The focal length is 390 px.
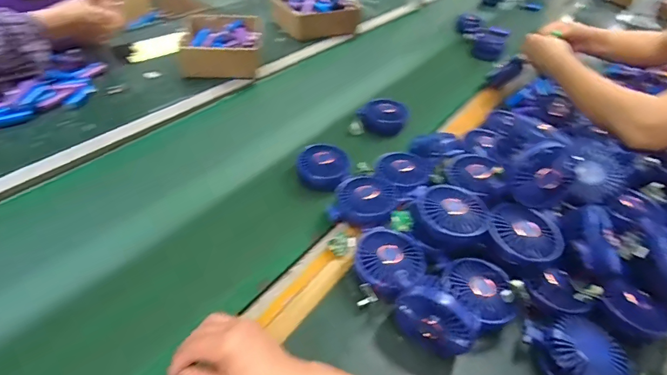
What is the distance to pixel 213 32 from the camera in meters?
0.915

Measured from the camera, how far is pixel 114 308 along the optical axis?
24.11 inches

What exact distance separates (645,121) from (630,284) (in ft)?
1.063

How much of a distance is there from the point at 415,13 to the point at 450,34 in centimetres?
15.1

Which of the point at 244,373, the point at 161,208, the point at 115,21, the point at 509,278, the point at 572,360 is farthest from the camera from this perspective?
the point at 115,21

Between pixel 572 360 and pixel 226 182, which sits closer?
pixel 572 360

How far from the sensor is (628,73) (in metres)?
1.011

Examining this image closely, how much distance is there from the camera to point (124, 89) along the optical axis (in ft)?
2.700

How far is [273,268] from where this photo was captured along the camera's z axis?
74.3cm

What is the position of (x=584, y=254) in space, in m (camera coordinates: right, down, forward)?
(0.297, 0.079, 0.478)

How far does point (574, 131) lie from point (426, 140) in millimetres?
280

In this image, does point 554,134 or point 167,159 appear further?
point 167,159

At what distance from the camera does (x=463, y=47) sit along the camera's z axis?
117.2cm

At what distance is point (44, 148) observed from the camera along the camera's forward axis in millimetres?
707

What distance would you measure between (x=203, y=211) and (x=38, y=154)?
0.322 m

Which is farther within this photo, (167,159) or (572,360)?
(167,159)

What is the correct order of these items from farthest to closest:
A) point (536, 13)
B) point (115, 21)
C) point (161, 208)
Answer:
1. point (536, 13)
2. point (115, 21)
3. point (161, 208)

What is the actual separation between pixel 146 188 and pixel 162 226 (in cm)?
7.5

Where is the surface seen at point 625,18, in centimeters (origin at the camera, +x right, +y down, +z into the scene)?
(109.0, -63.8, 146.0)

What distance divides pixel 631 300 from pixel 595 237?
9.0 cm

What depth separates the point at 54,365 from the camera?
527mm

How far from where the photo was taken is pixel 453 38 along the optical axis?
52.83 inches

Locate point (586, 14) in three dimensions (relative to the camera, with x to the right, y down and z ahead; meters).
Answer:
(1.007, -0.694, 1.549)
